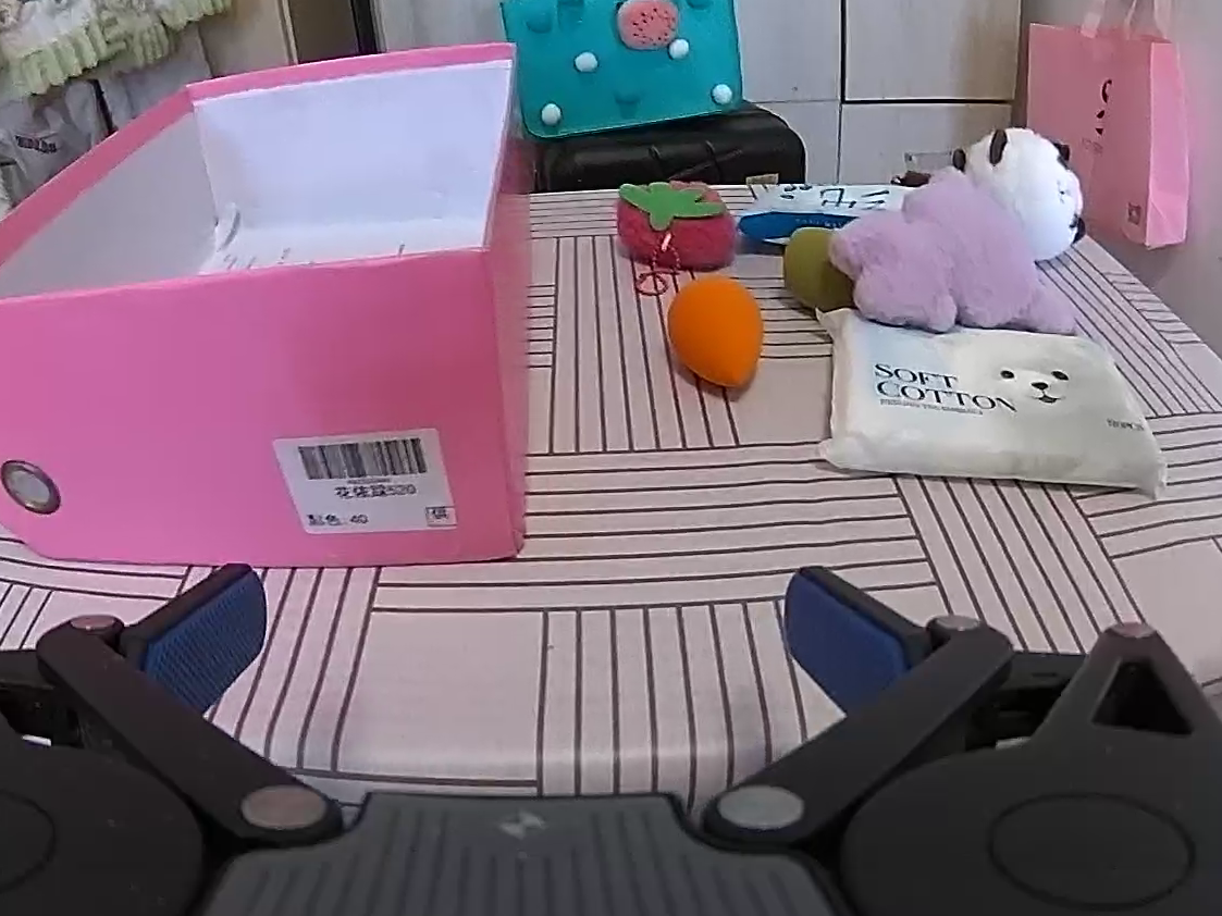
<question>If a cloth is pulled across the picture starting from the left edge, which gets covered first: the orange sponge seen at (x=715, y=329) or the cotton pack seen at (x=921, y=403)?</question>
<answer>the orange sponge</answer>
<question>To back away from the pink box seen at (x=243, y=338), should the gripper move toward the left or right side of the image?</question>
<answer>right</answer>
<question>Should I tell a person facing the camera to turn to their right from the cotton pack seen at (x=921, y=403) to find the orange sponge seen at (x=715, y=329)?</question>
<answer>yes</answer>
